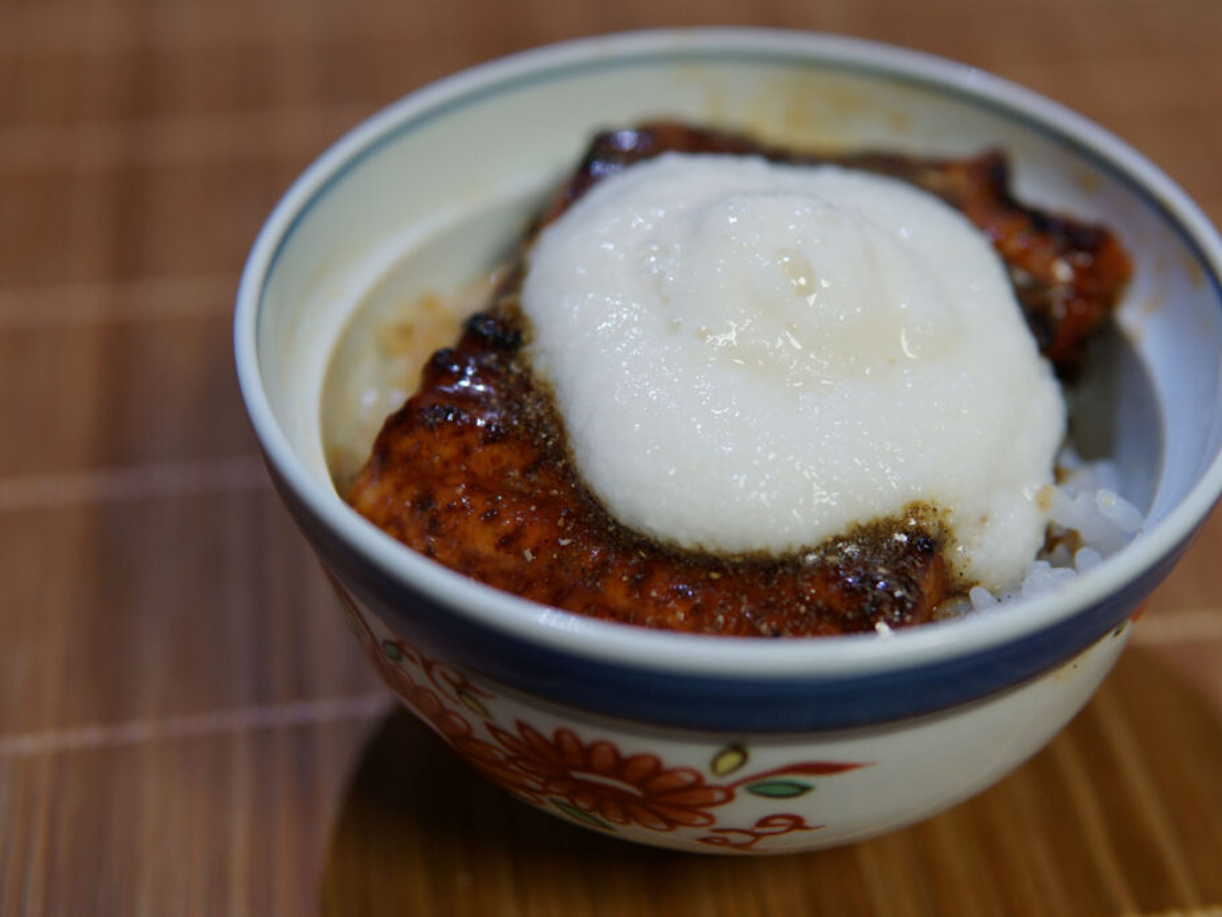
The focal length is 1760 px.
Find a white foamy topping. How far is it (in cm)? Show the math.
Pixel: (791, 360)
Endpoints: (531, 274), (1054, 447)
Size in pixels = sqrt((1054 - 531)^2 + (447 - 274)^2) = 551 px
Physical size: about 6.9 cm
Distance from the camera = focal length * physical size / size in pixels = 1760 * 6.9 / 551 = 22.0 cm
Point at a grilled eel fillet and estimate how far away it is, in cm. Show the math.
Pixel: (594, 564)
Endpoints: (396, 536), (1128, 273)
Size in pixels = sqrt((1128 - 396)^2 + (536 - 273)^2) = 778 px
Physical size: about 9.5 cm
Distance from the camera = focal length * physical size / size in pixels = 1760 * 9.5 / 778 = 21.5 cm
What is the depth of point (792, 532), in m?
0.208
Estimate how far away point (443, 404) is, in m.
0.223
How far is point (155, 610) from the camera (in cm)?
26.8
